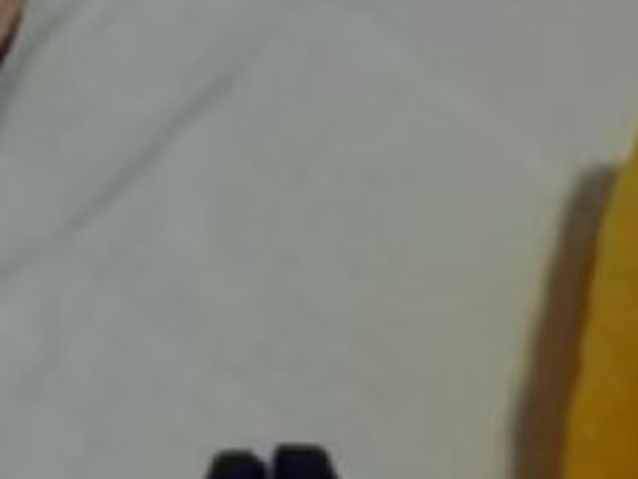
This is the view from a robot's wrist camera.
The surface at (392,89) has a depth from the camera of 16 inches.
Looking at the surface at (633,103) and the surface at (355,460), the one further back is the surface at (633,103).
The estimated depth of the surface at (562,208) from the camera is 16 inches.
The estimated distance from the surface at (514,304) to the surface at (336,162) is 3 inches.
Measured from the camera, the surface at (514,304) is 14 inches away.
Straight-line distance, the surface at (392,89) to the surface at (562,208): 3 inches.
